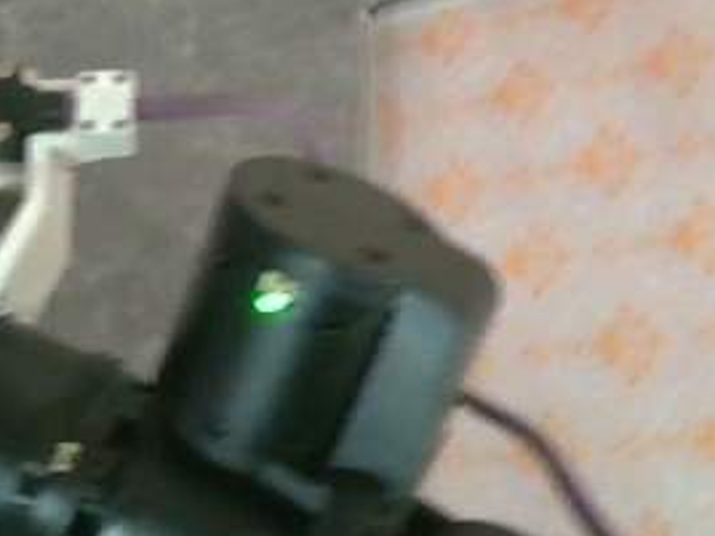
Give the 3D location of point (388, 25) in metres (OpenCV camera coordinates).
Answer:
(0.028, -0.221, 0.938)

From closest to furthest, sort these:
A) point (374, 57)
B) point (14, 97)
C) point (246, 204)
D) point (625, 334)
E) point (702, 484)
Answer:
point (246, 204) → point (14, 97) → point (702, 484) → point (625, 334) → point (374, 57)

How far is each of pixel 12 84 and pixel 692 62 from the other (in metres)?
0.637

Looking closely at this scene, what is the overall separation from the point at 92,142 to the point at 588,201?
58.0 cm

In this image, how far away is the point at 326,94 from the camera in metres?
0.735

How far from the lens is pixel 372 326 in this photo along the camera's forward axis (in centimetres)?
23.1

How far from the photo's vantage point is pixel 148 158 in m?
0.528

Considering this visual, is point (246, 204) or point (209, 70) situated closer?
point (246, 204)

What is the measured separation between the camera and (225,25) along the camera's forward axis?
0.615 meters

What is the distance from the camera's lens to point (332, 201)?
9.99 inches

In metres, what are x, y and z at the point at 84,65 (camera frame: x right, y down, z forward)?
(-0.130, -0.096, 0.488)

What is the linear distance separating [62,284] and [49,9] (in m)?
0.127

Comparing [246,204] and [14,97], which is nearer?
[246,204]

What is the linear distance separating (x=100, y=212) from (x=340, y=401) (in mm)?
279

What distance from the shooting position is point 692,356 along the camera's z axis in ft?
2.438

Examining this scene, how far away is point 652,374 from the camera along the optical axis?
2.466 feet

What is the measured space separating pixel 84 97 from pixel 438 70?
0.651 meters

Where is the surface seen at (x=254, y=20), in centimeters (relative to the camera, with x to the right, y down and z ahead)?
(-6.5, -15.7, 65.2)

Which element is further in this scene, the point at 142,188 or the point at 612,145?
the point at 612,145

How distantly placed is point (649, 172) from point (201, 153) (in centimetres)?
37.7

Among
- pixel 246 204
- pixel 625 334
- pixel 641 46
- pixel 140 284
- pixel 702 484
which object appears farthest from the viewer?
pixel 641 46

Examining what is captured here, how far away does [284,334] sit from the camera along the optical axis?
0.232 m

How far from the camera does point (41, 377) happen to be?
270 mm
